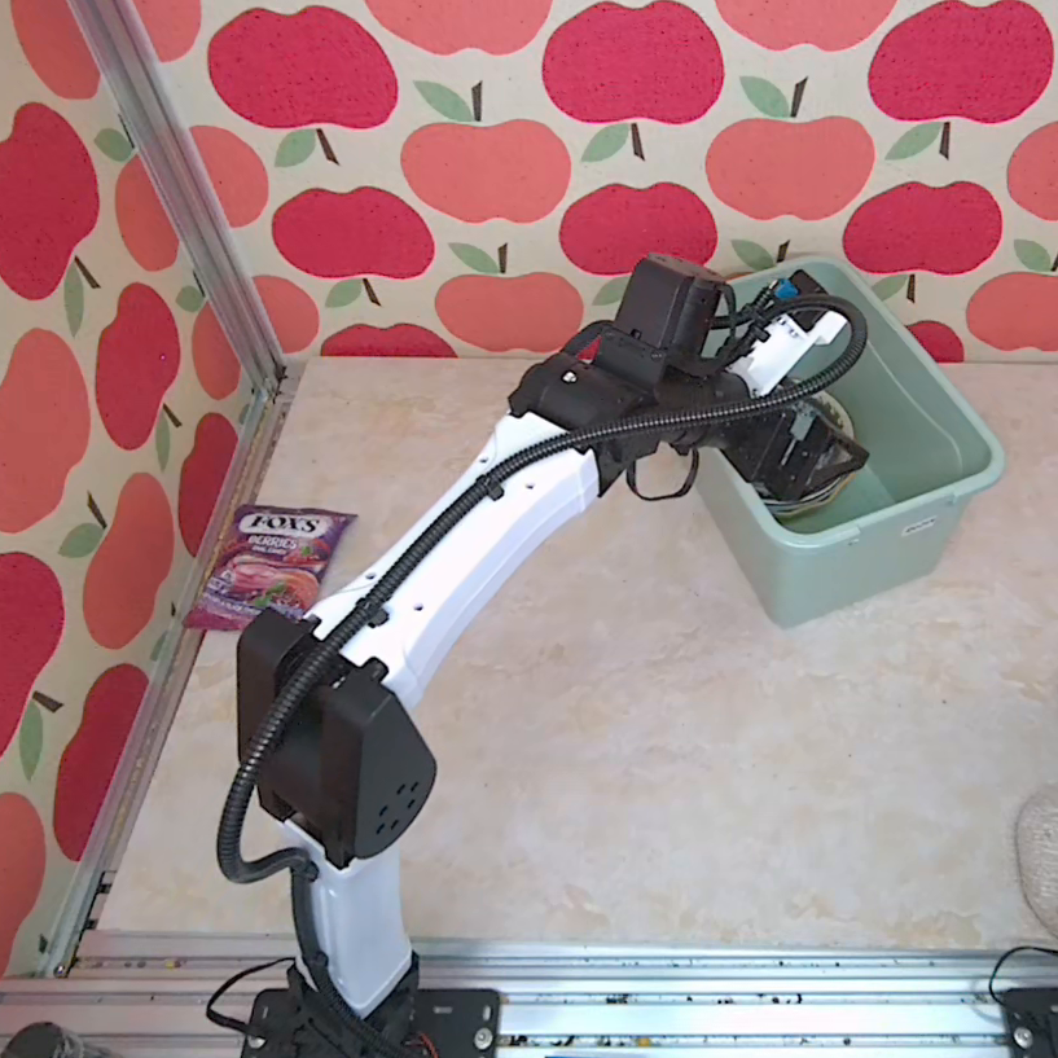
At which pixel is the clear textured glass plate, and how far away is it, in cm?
(1048, 842), 85.4 cm
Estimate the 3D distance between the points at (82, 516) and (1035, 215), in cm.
106.6
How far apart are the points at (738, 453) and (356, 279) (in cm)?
67.2
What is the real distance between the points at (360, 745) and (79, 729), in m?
0.601
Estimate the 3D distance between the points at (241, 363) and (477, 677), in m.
0.570
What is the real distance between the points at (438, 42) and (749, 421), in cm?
55.4
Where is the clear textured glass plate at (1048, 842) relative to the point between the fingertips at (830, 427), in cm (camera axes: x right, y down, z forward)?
21.0, 37.0, 8.5
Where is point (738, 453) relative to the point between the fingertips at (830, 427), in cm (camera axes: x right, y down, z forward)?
-7.9, 2.1, -6.2
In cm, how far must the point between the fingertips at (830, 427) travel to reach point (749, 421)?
10.9
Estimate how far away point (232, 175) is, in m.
1.056
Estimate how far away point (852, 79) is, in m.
0.990
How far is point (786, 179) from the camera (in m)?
1.074
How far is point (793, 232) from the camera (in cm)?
112.7
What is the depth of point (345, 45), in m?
0.953
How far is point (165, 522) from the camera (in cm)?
104.6
